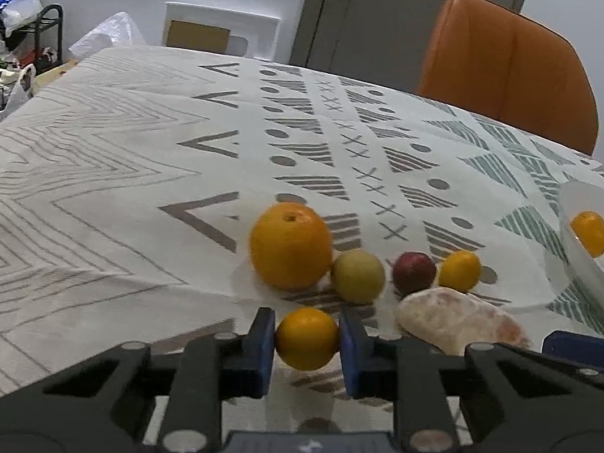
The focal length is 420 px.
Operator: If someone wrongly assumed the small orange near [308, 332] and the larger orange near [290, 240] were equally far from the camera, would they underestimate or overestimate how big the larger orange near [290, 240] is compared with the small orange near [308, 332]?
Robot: underestimate
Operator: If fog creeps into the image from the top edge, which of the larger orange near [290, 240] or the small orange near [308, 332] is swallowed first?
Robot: the larger orange
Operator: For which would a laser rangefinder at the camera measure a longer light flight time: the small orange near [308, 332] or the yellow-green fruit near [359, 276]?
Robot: the yellow-green fruit
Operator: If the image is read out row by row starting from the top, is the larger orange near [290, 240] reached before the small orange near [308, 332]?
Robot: yes
